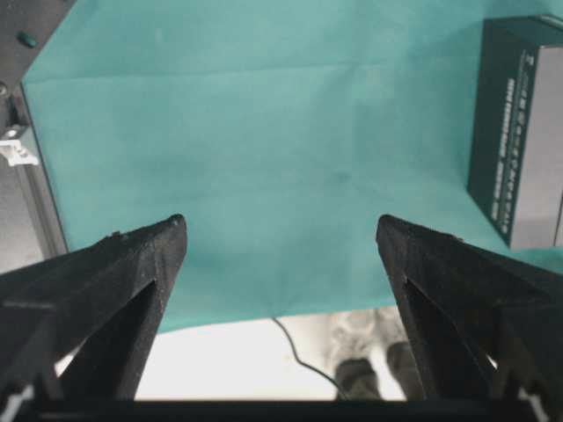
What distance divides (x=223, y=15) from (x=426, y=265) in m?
0.303

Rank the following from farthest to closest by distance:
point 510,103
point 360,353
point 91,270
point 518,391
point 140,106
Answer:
point 360,353
point 140,106
point 510,103
point 91,270
point 518,391

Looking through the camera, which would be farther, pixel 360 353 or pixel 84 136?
pixel 360 353

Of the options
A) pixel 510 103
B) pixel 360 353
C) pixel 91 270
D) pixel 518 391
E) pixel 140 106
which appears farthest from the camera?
pixel 360 353

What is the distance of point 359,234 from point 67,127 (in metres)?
0.248

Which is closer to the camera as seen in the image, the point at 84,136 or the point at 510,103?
the point at 510,103

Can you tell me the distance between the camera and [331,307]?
50.8cm

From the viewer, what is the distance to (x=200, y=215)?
0.456 metres

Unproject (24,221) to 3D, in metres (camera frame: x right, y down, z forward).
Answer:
(-0.195, 0.011, 0.438)

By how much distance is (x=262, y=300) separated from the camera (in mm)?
501

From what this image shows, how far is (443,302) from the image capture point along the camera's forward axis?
11.5cm

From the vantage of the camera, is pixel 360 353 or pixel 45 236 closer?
pixel 45 236

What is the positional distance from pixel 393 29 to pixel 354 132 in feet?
0.264

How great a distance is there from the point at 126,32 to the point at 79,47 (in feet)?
0.111

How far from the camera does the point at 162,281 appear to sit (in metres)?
0.147

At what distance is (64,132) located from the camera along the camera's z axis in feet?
1.352

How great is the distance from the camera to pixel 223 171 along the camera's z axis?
43.9 cm

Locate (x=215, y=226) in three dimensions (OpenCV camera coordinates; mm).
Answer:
(-46, 16, 462)

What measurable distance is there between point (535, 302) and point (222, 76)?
33.7 centimetres

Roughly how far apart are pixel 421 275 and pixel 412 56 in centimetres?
31.3

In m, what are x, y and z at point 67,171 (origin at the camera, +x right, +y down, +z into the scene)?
(-0.157, -0.027, 0.427)

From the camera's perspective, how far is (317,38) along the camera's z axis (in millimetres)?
395

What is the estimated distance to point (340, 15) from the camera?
389mm
